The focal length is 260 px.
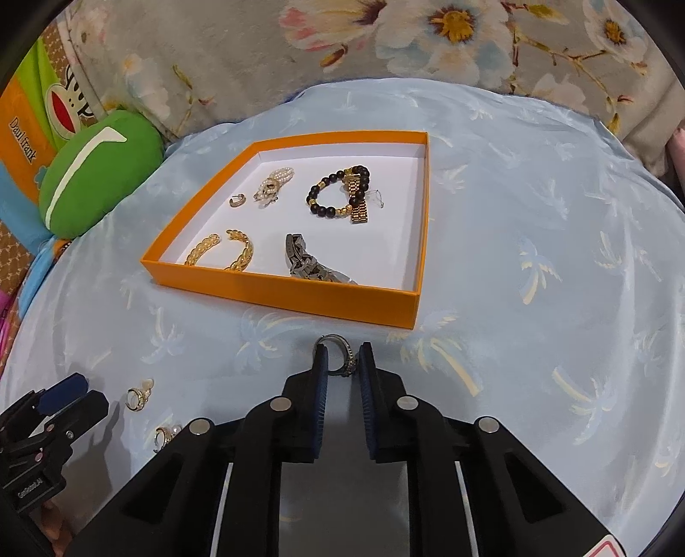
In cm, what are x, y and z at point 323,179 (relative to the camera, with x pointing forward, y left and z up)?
(23.5, 2.0, 10.2)

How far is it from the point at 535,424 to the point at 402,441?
81 millimetres

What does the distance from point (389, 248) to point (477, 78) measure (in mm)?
383

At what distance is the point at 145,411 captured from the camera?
119 mm

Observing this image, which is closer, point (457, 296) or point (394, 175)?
point (457, 296)

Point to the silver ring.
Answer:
[341,360]

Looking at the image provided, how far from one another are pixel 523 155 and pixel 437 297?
0.231 m

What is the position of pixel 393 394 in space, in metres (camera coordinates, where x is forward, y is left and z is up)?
(0.087, -0.017, -0.037)

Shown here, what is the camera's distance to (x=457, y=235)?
176mm

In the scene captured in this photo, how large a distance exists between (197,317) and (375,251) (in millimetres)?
130

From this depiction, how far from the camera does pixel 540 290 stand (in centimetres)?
13.6

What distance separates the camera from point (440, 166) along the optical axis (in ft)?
0.763

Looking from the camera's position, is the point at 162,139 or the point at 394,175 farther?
the point at 162,139

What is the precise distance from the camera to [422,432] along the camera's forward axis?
6.6cm

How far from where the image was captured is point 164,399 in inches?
4.92

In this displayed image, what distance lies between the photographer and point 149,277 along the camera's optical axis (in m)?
0.201

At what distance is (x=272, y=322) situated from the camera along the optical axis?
0.494ft

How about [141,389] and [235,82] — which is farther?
[235,82]
